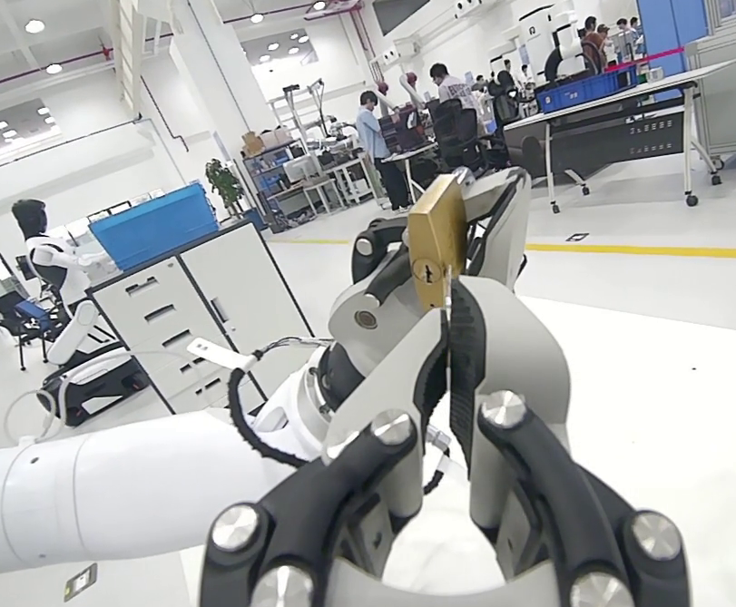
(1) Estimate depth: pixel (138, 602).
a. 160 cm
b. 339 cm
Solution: a
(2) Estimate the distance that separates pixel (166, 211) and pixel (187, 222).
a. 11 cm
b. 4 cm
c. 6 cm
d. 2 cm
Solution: a
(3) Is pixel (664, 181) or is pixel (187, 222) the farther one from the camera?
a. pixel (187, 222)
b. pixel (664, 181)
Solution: b
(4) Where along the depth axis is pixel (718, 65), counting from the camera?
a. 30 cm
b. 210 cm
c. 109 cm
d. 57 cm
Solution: b
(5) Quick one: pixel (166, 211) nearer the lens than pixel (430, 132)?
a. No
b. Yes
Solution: b
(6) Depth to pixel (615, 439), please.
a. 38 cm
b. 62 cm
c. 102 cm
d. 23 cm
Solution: a
